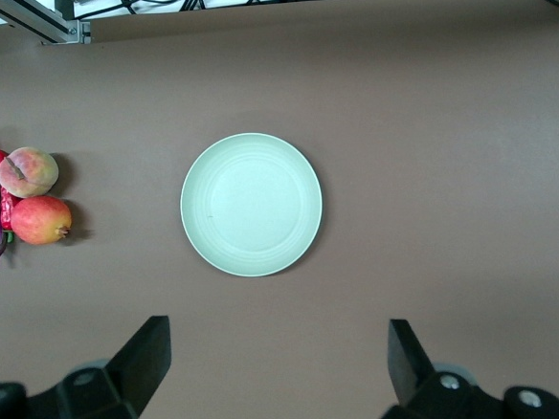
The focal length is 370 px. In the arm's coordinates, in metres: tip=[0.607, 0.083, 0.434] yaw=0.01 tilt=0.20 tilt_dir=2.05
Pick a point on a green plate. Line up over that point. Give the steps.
Green plate: pixel (252, 191)
Going straight down, the gripper lands at: (323, 245)
Offset right in the picture ≈ -0.113 m
Offset up in the picture ≈ 0.088 m
Picture right, in the arm's axes = (cos(yaw), sin(yaw)) = (cos(0.01), sin(0.01)) = (1.000, 0.010)
Picture up, in the arm's axes = (-sin(yaw), cos(yaw)) = (-0.010, 1.000)
Move = offset right × picture right + offset up × picture up = -0.113 × (1.000, 0.010) + 0.088 × (-0.010, 1.000) = (-0.114, 0.087) m
Goal = tip + move = (0.607, 0.083) + (-0.114, 0.087) = (0.493, 0.170) m
Distance to move = √((-0.114)² + 0.087²) = 0.143 m
Already lined up (within 0.02 m)? 0.143 ≥ 0.02, so no
